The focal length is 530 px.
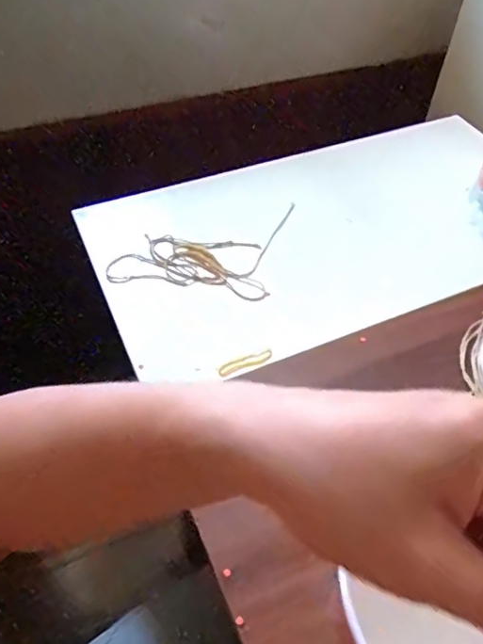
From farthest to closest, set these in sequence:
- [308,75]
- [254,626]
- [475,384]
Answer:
1. [308,75]
2. [475,384]
3. [254,626]

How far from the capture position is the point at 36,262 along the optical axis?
0.42 meters

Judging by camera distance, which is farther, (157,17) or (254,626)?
(157,17)

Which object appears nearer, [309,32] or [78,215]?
[78,215]

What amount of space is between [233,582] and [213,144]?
73.5cm

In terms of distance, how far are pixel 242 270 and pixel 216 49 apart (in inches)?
19.31

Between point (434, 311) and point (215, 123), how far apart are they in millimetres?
547

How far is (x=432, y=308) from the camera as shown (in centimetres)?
53.8

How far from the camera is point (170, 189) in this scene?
0.65m

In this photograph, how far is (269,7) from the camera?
84.8cm

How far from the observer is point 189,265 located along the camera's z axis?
1.822 ft

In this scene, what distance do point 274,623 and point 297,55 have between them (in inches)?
35.70

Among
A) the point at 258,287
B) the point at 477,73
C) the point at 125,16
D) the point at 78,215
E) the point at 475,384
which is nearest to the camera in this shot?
the point at 475,384

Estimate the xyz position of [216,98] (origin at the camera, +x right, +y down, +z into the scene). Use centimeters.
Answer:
(-4.3, -37.9, 87.6)

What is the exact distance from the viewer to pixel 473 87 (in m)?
0.88

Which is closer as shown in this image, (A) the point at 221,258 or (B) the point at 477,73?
(A) the point at 221,258

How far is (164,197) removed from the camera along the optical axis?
0.65 meters

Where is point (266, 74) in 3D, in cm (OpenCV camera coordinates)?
(4.5, -44.4, 92.9)

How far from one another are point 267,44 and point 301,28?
0.228 ft

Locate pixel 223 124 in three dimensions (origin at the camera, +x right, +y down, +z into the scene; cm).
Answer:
(-3.1, -34.5, 90.5)

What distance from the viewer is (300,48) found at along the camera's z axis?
0.93 meters

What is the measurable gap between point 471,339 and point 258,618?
31.8 cm

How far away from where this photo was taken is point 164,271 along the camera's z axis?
0.55m
